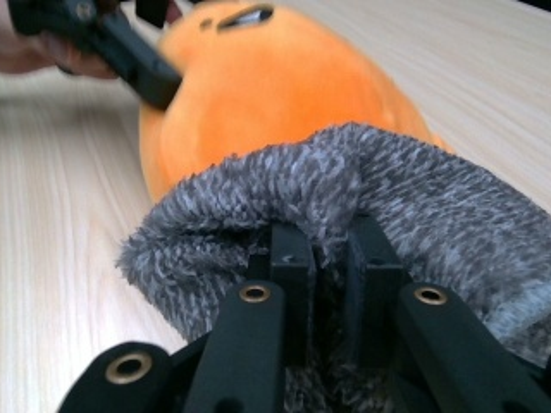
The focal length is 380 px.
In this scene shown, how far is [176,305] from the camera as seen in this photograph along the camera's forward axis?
9.1 centimetres

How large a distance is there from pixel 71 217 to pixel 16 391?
9.7 centimetres

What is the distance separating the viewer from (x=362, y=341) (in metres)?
0.07

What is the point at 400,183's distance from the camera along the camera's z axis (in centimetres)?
9.9

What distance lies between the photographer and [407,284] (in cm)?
7.0

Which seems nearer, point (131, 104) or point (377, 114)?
point (377, 114)

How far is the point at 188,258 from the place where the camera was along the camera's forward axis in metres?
0.09

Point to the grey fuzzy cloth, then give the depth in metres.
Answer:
(400,207), 0.098 metres

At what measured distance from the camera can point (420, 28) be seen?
402 mm

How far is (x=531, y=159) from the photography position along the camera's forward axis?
248 mm

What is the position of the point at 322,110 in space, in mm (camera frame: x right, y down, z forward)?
(16, -32, 123)

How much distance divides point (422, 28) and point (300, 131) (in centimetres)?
36.3

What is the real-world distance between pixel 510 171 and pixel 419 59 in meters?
0.16

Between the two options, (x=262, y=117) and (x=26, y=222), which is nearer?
(x=262, y=117)

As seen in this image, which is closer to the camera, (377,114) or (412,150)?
(412,150)

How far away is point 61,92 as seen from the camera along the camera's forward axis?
0.32 metres

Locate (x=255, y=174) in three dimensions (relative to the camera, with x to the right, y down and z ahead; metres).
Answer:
(-0.005, -0.008, 0.092)

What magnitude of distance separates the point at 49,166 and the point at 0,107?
0.10m
